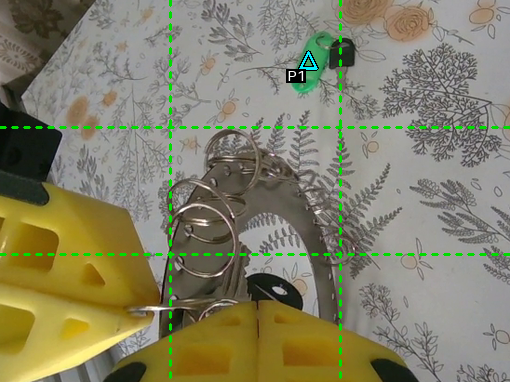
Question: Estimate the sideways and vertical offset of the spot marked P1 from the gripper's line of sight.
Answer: Aligning the claw with the spot marked P1 in the gripper's frame takes 0.041 metres to the right and 0.040 metres up.

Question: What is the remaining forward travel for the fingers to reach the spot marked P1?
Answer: Counting only the direction the gripper points, the spot marked P1 is ahead of the jaw tips by 0.210 metres.

